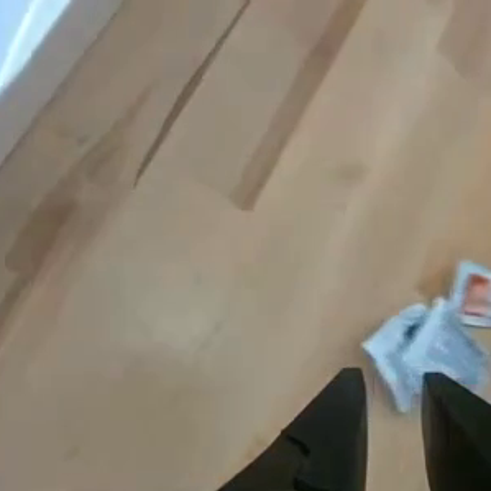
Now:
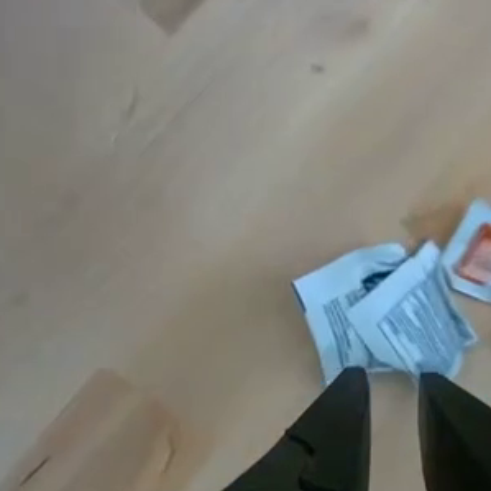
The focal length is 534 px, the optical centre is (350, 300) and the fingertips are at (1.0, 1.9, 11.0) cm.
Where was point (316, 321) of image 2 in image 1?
[384, 366]
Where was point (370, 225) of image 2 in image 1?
[396, 295]
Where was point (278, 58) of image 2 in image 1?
[316, 206]
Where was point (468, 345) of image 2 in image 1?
[485, 360]
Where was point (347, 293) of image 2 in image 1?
[397, 343]
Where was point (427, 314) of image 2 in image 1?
[452, 345]
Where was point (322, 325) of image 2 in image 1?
[388, 369]
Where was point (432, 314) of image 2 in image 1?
[455, 344]
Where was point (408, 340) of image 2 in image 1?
[445, 365]
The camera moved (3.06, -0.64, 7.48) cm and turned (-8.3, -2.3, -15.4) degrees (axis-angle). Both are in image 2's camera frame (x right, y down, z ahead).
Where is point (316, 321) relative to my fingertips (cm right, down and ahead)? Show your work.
Match in image 1: (384, 366)
Lens distortion: small
Without the rotation = (384, 366) rotated by (8.3, 2.3, 15.4) degrees = (397, 299)
Shift in x = 397 − 316 = 81 px
Pixels from centre = 397 − 350 = 47 px
Depth = (focal length × move right − pixels from centre × move ahead) / shift = (534 × 3.06 − 47 × 7.48) / 81 = (1634.04 − 351.56) / 81 = 1282.48 / 81 = 15.8 cm
Right of the camera = (x − centre x) × depth / focal length = (316 − 350) × 15.8 / 534 = -1.0 cm
Down from the camera = (y − centre y) × depth / focal length = (321 − 300) × 15.8 / 534 = 0.6 cm
From the fingertips = (right, down, depth) − fingertips = (-1.0, 0.6, 15.8) − (1.0, 1.9, 11.0) = (-2.0, -1.3, 4.8) cm
Between the fingers? no
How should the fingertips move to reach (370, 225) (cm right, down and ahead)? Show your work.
Match in image 1: (396, 295)
Lens distortion: small
Without the rotation = (396, 295) rotated by (8.3, 2.3, 15.4) degrees = (428, 233)
Shift in x = 428 − 370 = 58 px
Pixels from centre = 428 − 350 = 78 px
Depth = (focal length × move right − pixels from centre × move ahead) / shift = (534 × 3.06 − 78 × 7.48) / 58 = (1634.04 − 583.44) / 58 = 1050.6 / 58 = 18.1 cm
Right of the camera = (x − centre x) × depth / focal length = (370 − 350) × 18.1 / 534 = 0.7 cm
Down from the camera = (y − centre y) × depth / focal length = (225 − 300) × 18.1 / 534 = -2.5 cm
From the fingertips = (right, down, depth) − fingertips = (0.7, -2.5, 18.1) − (1.0, 1.9, 11.0) = (-0.3, -4.4, 7.1) cm
Between the fingers? no
